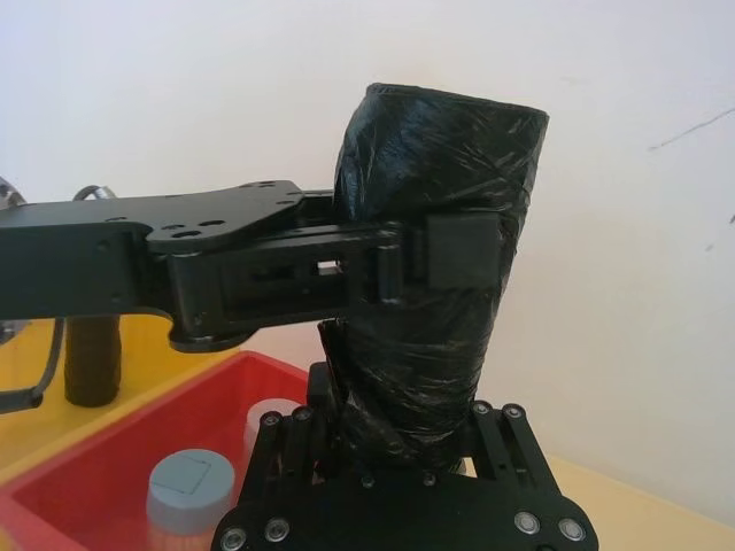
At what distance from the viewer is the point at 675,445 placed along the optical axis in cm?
41.3

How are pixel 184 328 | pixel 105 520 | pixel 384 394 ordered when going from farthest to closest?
1. pixel 105 520
2. pixel 384 394
3. pixel 184 328

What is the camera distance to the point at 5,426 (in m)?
0.385

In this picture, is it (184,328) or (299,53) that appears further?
(299,53)

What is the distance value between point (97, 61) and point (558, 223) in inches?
22.60

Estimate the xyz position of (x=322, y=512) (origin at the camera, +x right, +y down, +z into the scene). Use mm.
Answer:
(-10, 54, 102)

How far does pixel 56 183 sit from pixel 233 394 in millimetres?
424

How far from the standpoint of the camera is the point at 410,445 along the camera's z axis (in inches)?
5.11

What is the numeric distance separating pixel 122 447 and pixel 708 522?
0.459 metres

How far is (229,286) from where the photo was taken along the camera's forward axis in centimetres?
9.5

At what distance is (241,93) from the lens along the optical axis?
0.496 m

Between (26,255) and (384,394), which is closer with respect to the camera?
(26,255)

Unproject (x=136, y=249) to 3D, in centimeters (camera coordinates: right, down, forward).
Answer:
(-5.2, -0.6, 10.1)

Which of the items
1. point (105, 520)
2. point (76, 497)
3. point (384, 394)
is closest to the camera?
point (384, 394)

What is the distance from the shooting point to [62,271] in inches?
3.98

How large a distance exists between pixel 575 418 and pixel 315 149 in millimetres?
377

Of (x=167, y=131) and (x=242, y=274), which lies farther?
(x=167, y=131)

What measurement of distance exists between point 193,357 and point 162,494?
231 mm

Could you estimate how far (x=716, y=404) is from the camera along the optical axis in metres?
0.396

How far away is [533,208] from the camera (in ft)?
1.363

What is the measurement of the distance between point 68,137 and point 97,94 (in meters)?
0.078

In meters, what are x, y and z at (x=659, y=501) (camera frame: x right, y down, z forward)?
(0.240, 0.186, 0.369)

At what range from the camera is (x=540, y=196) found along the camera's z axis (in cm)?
41.2
